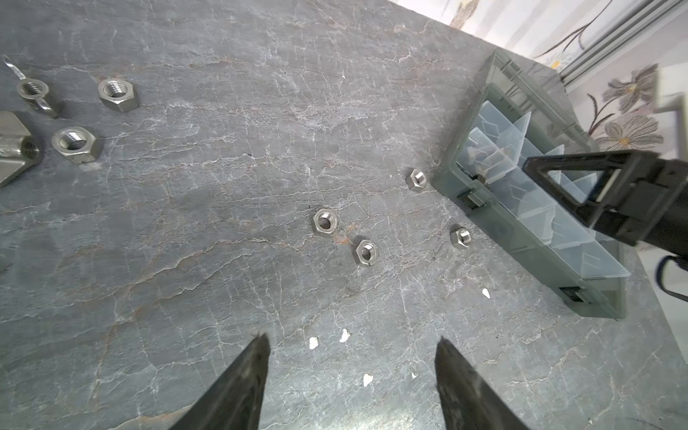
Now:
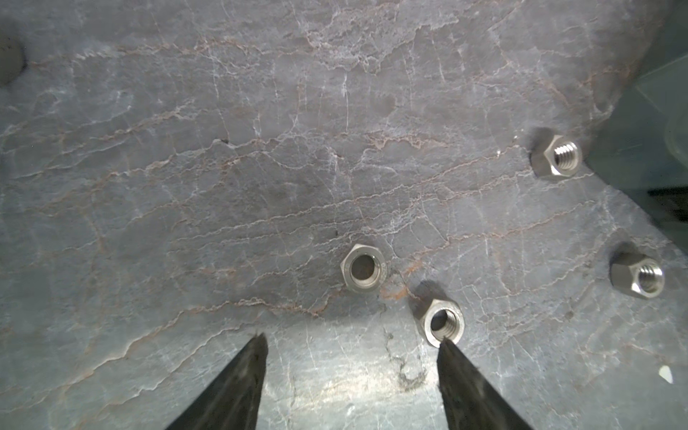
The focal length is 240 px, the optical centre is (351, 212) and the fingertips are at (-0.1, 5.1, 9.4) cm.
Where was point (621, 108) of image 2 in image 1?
[441, 161]
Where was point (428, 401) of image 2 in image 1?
[363, 303]
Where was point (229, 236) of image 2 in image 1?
[248, 203]
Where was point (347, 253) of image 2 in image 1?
[316, 214]
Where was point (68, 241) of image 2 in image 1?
[148, 197]
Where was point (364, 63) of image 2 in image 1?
[323, 128]
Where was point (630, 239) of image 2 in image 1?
[458, 222]
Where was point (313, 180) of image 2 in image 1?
[297, 179]
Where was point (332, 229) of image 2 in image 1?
[307, 204]
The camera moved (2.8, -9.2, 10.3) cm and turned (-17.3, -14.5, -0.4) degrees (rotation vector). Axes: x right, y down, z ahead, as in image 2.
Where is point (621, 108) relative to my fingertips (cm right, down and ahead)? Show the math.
Same point in image 1: (441, 161)
Lens distortion: small
Corrected for the turn = (441, 161) rotated by (17.3, 14.5, 0.4) degrees = (540, 62)
Shift in x = 540 - 621 = -81 px
Pixels from centre = 540 - 351 = 189 px
Depth = (focal length * move right - pixels from centre * move ahead) / shift = (240 * 2.8 - 189 * 10.3) / (-81) = (672 - 1946.7) / (-81) = -1274.7 / (-81) = 15.7 cm
Right of the camera ≈ 17.7 cm
Down from the camera ≈ -6.4 cm
Offset = (right, down, depth) - fingertips = (17.7, -6.4, 15.7) - (-0.1, 5.1, 9.4) = (17.8, -11.5, 6.3) cm
Between the fingers? no
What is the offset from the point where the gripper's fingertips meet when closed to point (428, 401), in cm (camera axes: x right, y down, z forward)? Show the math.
Same point in image 1: (363, 303)
Lens distortion: small
Corrected for the turn = (363, 303) rotated by (17.3, 14.5, 0.4) degrees = (423, 229)
Shift in y = 229 - 401 = -172 px
Pixels from centre = 229 - 212 = 17 px
Depth = (focal length * move down - pixels from centre * move ahead) / shift = (240 * (-9.2) - 17 * 10.3) / (-172) = (-2208 - 175.1) / (-172) = -2383.1 / (-172) = 13.9 cm
Right of the camera ≈ 4.4 cm
Down from the camera ≈ 10.3 cm
Offset = (right, down, depth) - fingertips = (4.4, 10.3, 13.9) - (-0.1, 5.1, 9.4) = (4.5, 5.2, 4.5) cm
Between the fingers? no
